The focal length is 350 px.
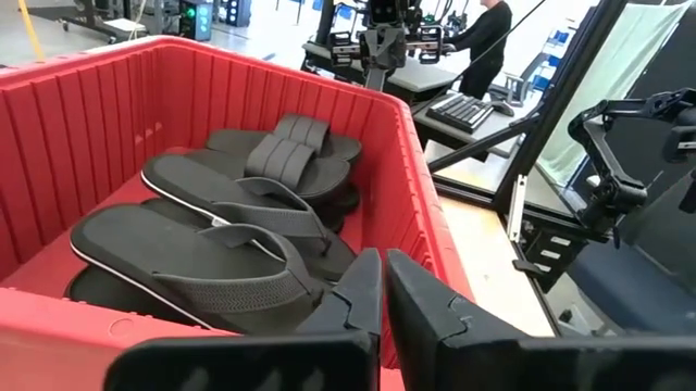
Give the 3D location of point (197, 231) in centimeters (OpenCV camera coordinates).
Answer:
(-15.9, 3.4, 36.4)

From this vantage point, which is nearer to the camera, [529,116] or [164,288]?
[164,288]

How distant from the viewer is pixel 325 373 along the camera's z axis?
3.6 cm

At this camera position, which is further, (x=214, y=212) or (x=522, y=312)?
(x=522, y=312)

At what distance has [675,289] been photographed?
1.379 meters

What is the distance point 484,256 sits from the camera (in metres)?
0.663

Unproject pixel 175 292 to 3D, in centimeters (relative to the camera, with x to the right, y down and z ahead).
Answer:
(-14.8, 7.9, 29.5)

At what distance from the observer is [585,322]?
5.461ft

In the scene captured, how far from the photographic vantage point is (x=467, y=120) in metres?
1.139

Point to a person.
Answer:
(484,38)

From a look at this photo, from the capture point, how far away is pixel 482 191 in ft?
2.856

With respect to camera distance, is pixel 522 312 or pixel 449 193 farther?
pixel 449 193

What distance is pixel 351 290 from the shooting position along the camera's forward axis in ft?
0.248

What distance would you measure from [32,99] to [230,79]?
29.8cm

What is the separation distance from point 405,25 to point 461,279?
0.480 m

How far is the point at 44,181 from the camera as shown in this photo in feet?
1.313

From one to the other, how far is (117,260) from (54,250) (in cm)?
19.4

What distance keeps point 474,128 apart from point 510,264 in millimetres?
578
